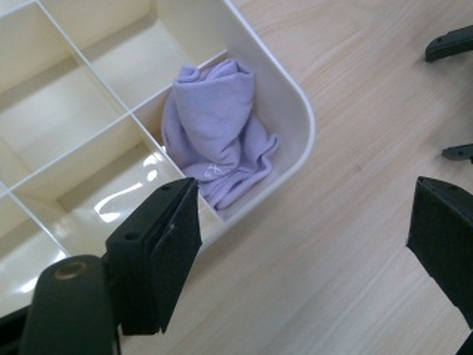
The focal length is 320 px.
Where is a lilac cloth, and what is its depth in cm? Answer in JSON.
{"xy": [222, 147], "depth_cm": 15.5}
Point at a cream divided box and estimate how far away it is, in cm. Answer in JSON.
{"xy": [34, 181], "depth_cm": 13.4}
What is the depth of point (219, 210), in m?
0.164
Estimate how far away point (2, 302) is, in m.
0.159
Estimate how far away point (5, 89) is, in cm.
17.0
